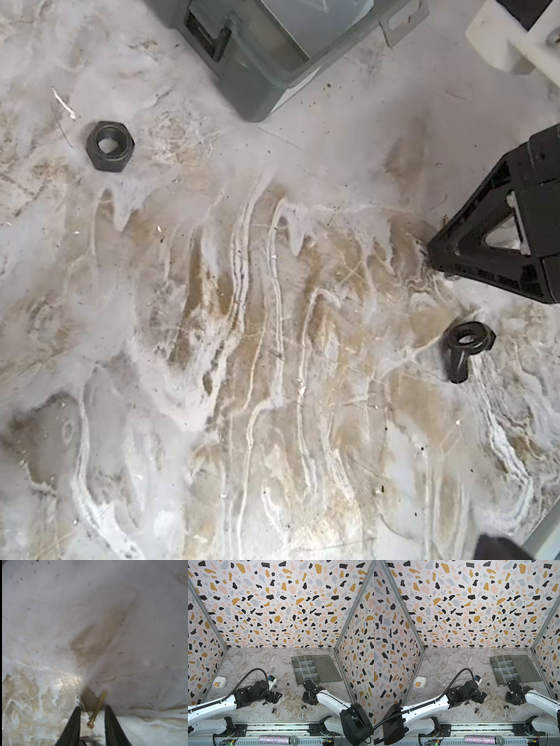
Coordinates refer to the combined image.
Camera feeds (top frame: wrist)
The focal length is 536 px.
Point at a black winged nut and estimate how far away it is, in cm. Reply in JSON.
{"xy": [467, 342], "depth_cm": 29.4}
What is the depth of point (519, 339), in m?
0.315
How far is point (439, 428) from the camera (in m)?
0.284
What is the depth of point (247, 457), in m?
0.251
